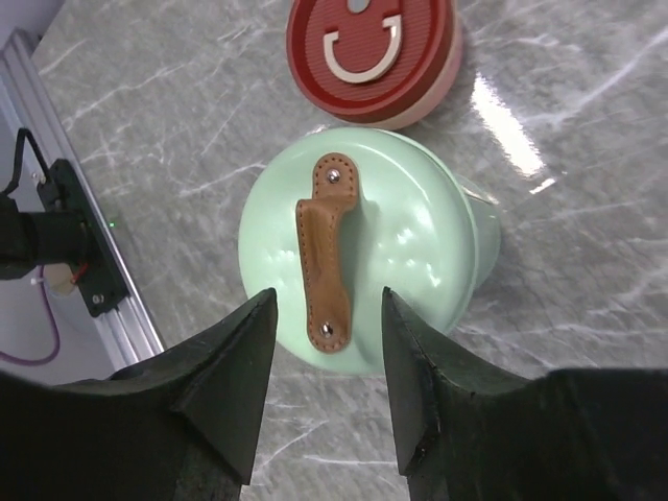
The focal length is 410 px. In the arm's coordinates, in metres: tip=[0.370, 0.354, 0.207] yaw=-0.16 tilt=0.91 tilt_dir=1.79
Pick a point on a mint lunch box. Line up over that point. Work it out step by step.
Mint lunch box: at (418, 240)
Going straight down, the gripper lands at: (343, 293)
Gap right in the picture ≈ 0.027 m
Gap up in the picture ≈ 0.021 m
Picture right, in the arm's axes = (cos(yaw), sin(yaw)) = (cos(-0.16), sin(-0.16)) = (0.987, -0.159)
Picture up, in the arm's axes = (-sin(yaw), cos(yaw)) = (0.159, 0.987)
Move = gap right · picture right + gap up · picture up = 0.027 · (0.987, -0.159) + 0.021 · (0.159, 0.987) = (0.030, 0.016) m
Goal = tip + move = (0.370, 0.354) + (0.030, 0.016) = (0.400, 0.370) m
Length of the move = √(0.030² + 0.016²) = 0.034 m
Lined up before the move (within 0.02 m)? 0.034 ≥ 0.02, so no
